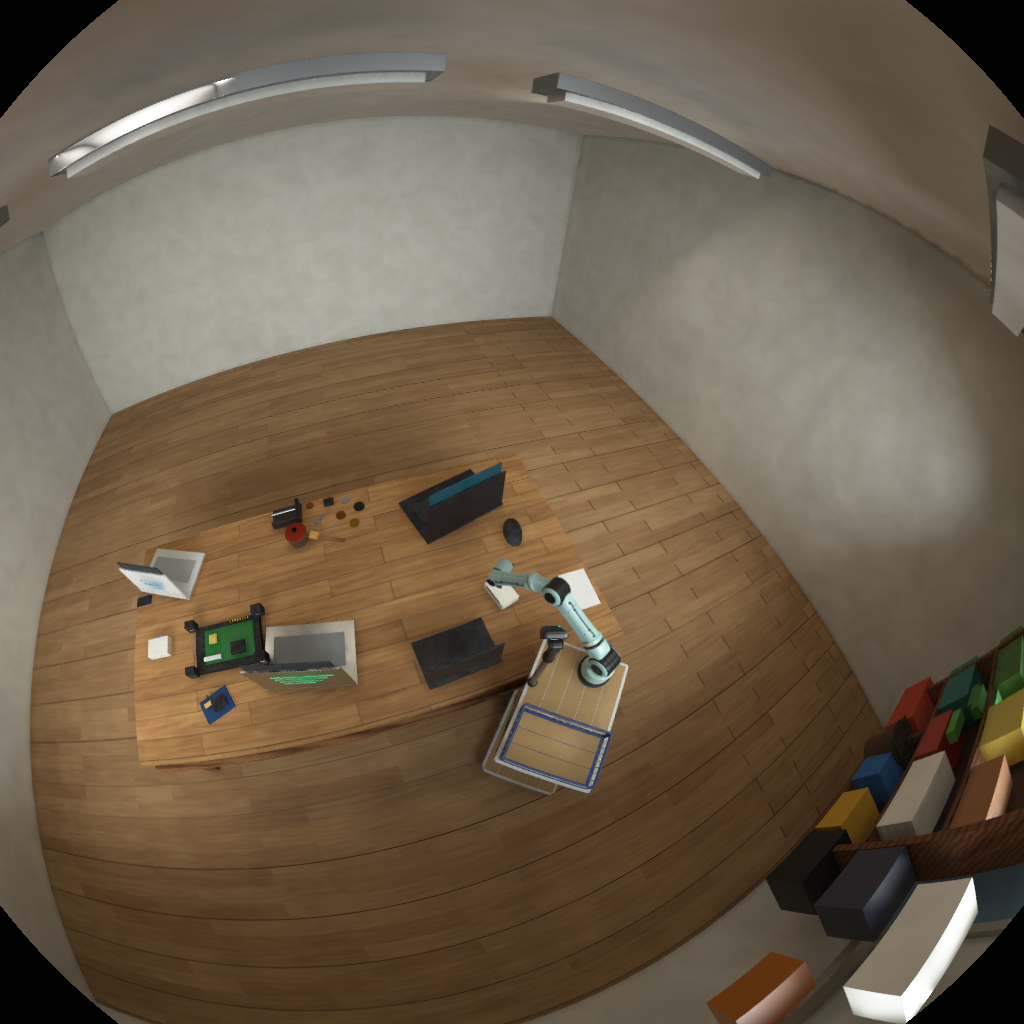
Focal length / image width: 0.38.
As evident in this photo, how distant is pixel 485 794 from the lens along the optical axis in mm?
2113

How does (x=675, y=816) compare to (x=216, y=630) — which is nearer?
(x=216, y=630)

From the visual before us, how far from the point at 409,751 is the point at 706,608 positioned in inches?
108.81

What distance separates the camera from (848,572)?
111.29 inches

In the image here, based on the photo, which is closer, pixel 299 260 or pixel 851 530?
pixel 851 530

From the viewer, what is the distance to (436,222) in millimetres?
4678

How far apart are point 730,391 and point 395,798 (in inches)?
194.67

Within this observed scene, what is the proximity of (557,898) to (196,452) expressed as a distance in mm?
5756

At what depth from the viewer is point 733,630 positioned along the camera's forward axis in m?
3.067

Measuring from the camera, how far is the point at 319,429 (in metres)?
4.136

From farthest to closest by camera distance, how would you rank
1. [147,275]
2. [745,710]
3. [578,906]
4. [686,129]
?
[147,275]
[745,710]
[578,906]
[686,129]

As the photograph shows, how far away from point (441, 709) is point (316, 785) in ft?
4.161

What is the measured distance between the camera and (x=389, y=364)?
16.879ft

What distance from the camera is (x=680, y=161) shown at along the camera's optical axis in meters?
2.994

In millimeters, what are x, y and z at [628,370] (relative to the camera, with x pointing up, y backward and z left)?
(2102, -5349, -1731)

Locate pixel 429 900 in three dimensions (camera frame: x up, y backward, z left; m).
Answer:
(-2.492, -1.563, 0.529)

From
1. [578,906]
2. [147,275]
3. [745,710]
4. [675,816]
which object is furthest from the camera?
[147,275]

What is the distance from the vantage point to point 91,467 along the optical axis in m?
3.320

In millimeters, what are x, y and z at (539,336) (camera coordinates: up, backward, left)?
(2990, -6164, -469)

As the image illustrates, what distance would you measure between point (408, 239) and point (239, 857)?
730.8cm

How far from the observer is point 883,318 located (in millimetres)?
1886

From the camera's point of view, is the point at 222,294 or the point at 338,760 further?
the point at 222,294

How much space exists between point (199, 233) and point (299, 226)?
1524mm
